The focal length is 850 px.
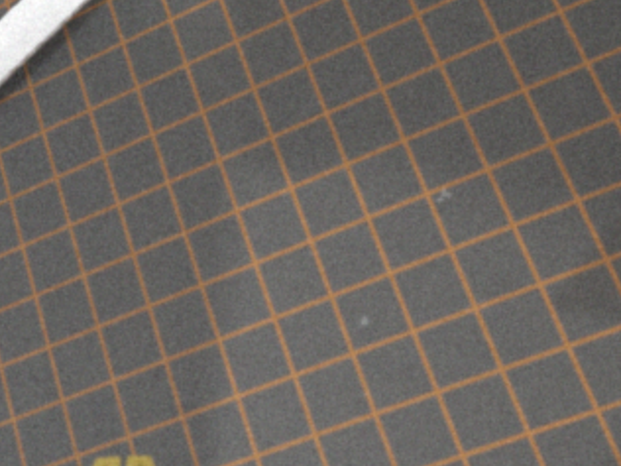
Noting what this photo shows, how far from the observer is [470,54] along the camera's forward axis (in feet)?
0.56

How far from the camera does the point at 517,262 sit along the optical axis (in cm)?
16.0

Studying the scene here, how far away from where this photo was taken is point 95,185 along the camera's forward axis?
18.1 centimetres

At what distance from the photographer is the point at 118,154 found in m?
0.18

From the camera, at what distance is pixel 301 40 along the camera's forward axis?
0.18m

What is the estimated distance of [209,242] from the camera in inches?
6.79

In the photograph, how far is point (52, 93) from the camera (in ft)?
0.62
